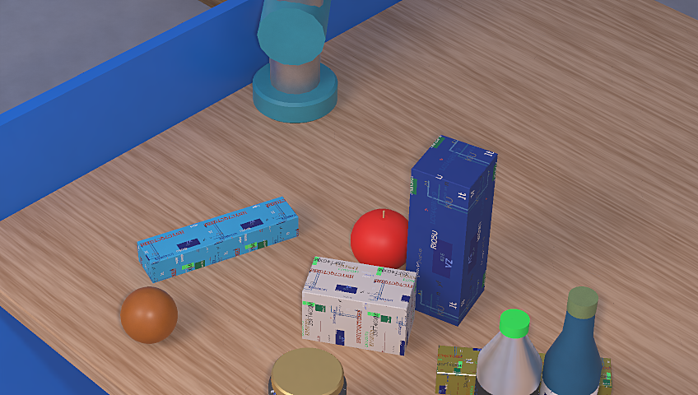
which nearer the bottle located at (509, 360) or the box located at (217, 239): the bottle
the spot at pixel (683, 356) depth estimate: 1.80 metres
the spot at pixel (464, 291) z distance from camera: 1.81 metres
